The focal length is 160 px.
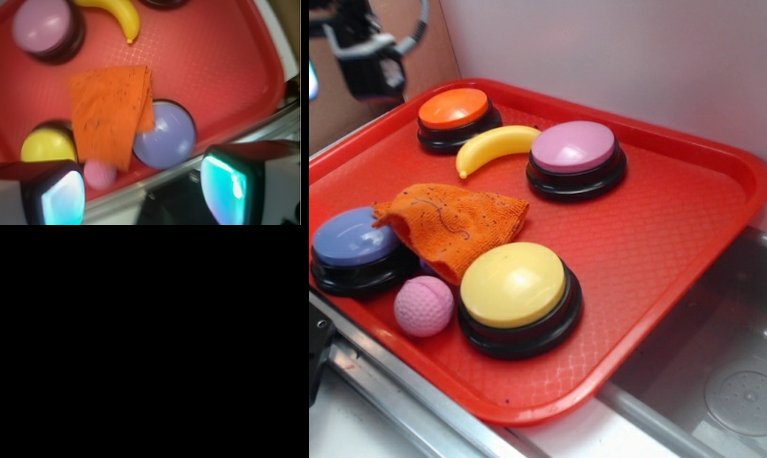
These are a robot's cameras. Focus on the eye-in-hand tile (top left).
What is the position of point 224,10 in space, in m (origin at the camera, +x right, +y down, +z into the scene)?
(0.107, -0.136, 0.189)

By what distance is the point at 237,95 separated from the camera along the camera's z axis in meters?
0.202

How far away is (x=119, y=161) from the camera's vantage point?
15.1cm

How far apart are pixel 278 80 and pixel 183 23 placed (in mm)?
147

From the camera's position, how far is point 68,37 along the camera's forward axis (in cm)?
17.4

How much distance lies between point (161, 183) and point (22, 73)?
0.793 ft

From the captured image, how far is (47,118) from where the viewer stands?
20.8 centimetres

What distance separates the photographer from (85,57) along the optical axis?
198mm

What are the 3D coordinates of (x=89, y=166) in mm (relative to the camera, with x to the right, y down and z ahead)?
(-65, 63, 185)

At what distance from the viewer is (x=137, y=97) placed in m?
0.159

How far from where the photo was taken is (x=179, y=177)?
0.659 feet

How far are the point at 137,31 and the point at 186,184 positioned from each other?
0.200 m

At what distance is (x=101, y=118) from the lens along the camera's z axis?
0.165m

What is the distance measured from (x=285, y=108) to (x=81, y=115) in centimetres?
27.2

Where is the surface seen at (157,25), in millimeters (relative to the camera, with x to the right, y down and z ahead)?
(18, -114, 192)

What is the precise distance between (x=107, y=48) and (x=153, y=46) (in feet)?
0.194

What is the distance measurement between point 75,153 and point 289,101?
0.978 feet

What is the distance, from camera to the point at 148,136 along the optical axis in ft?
0.556
